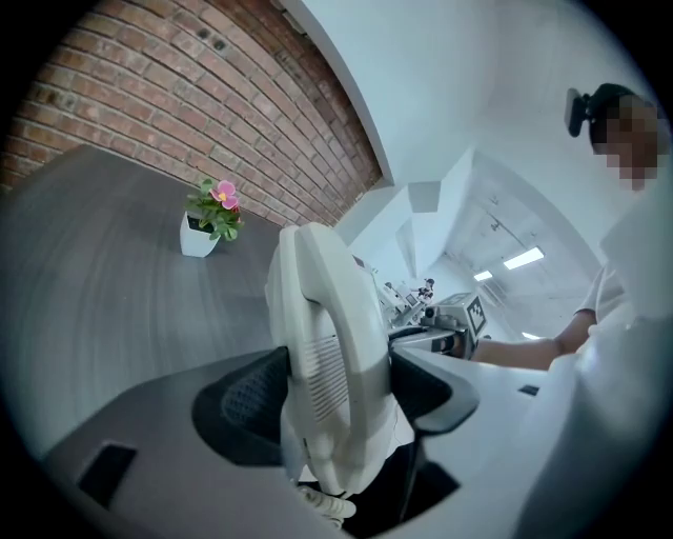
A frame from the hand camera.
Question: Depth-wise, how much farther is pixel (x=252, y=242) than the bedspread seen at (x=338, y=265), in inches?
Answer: I'd need a view that shows the bedspread, and this one doesn't.

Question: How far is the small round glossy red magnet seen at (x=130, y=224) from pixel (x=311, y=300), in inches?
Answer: I can't find the small round glossy red magnet in this picture.

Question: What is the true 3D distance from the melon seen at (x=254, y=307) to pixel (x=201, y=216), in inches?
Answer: No melon in view, so I can't say.

